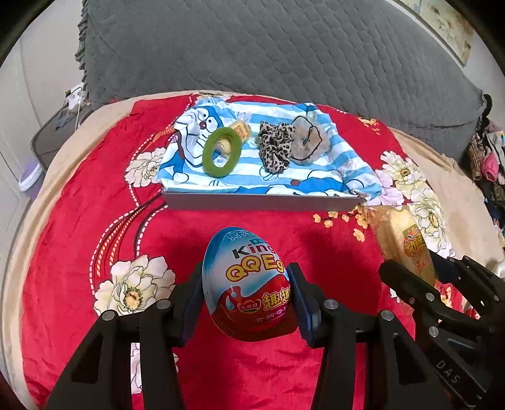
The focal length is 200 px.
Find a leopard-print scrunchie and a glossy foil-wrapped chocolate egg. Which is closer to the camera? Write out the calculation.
Leopard-print scrunchie: pixel (275, 145), depth ~ 31.6 cm
Glossy foil-wrapped chocolate egg: pixel (249, 284), depth ~ 9.0 cm
Comparison: 9.0 < 31.6
Answer: glossy foil-wrapped chocolate egg
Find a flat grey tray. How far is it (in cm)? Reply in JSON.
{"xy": [258, 202], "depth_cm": 27.1}
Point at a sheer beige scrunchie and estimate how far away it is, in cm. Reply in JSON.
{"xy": [311, 142], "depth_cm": 32.8}
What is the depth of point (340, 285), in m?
0.225
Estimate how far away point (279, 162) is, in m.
0.306
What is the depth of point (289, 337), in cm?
18.7
